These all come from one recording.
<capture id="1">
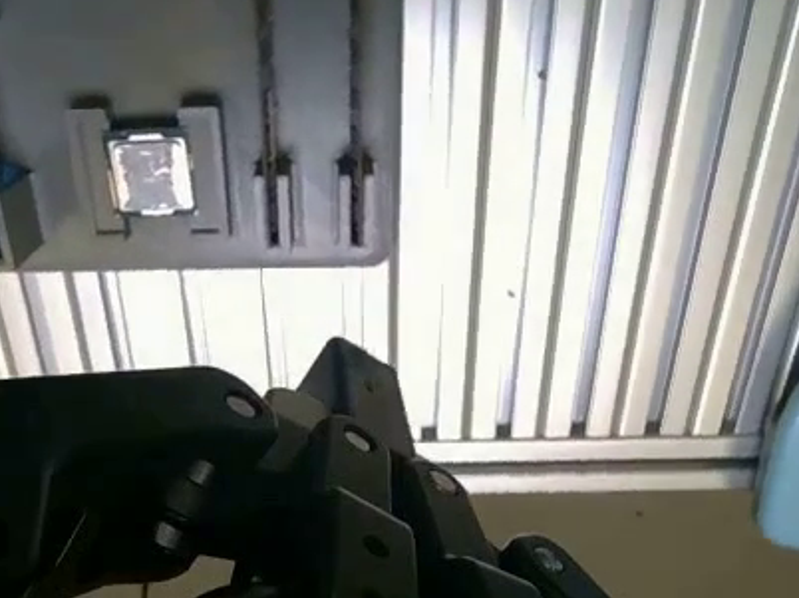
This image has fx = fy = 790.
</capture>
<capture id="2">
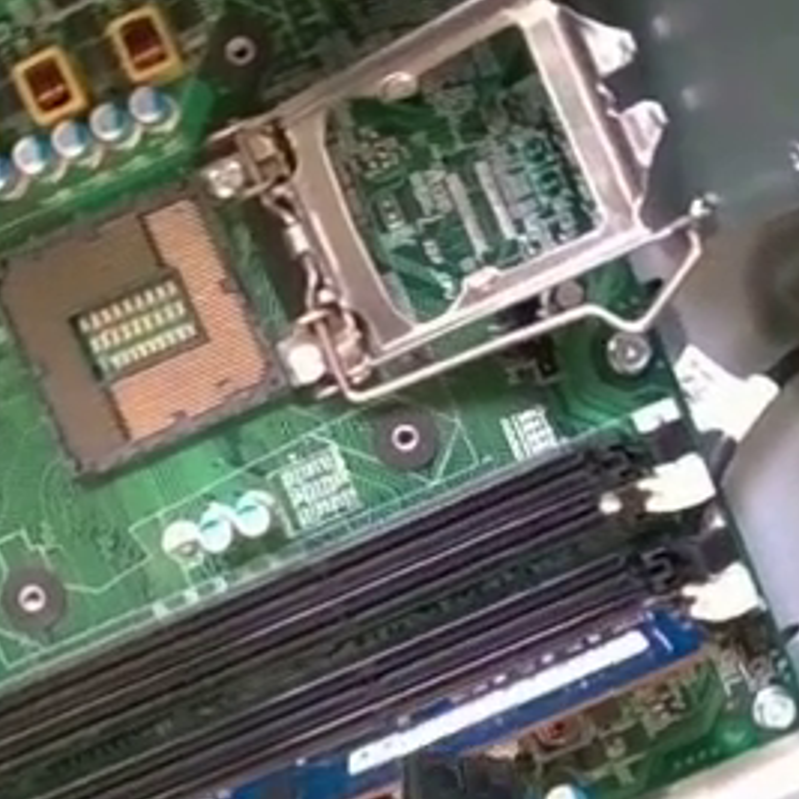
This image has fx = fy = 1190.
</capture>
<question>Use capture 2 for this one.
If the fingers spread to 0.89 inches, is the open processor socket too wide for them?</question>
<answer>yes</answer>
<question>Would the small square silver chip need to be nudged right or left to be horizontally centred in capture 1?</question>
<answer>right</answer>
